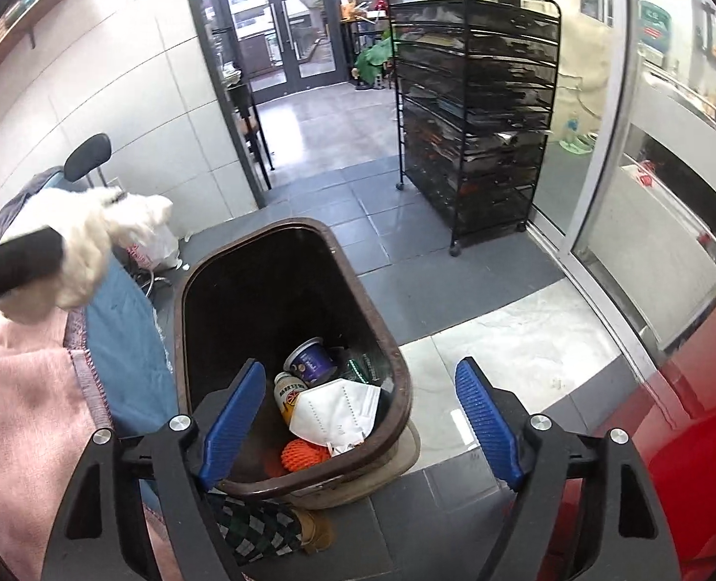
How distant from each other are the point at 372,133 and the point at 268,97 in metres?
2.48

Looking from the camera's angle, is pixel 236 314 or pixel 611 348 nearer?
pixel 236 314

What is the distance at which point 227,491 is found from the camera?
180 millimetres

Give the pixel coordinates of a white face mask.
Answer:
[336,412]

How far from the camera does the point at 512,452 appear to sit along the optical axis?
0.06 m

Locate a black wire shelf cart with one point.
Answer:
[478,126]

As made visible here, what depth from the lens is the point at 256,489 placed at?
0.592 ft

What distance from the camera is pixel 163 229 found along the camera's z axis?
3.744ft

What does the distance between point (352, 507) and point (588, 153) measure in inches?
87.18

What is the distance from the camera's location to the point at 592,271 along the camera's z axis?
777 mm

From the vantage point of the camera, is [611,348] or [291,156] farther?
[291,156]

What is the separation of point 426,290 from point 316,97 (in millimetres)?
3324

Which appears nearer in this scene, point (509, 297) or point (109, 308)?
point (109, 308)

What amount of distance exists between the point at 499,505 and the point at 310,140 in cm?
249.6

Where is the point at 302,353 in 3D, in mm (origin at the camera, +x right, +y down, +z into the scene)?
(-96, 109, 509)

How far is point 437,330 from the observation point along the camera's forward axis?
2.749ft

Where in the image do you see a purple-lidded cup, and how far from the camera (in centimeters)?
(312,361), 50.6 centimeters

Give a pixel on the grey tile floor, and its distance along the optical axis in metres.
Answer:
(410, 273), 0.983 metres

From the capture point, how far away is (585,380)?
0.65 metres

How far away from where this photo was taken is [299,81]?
11.204 ft

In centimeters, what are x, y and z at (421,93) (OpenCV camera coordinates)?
(21.0, -65.9, 83.1)

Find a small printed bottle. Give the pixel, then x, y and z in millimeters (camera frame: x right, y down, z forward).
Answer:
[288,395], at (-112, 168, 454)

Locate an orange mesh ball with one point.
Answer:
[305,456]
